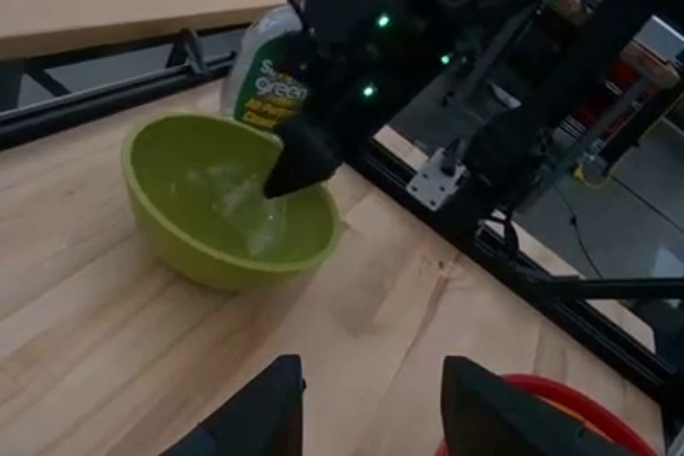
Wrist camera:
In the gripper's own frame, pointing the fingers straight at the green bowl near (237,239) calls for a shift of 10 centimetres left and 8 centimetres down.
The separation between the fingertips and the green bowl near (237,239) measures 43 centimetres.
